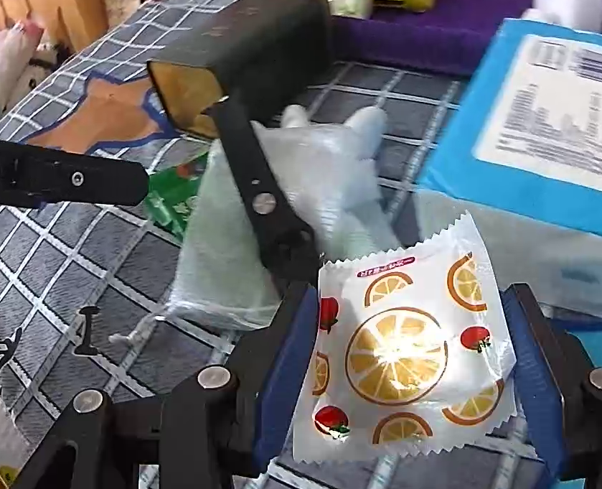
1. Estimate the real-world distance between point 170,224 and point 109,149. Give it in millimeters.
124
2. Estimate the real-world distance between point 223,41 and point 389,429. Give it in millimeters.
240
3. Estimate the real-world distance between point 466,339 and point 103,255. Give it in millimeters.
214
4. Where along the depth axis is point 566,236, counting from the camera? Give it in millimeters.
133
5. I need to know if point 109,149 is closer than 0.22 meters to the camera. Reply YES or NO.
NO
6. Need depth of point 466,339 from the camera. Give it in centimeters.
10
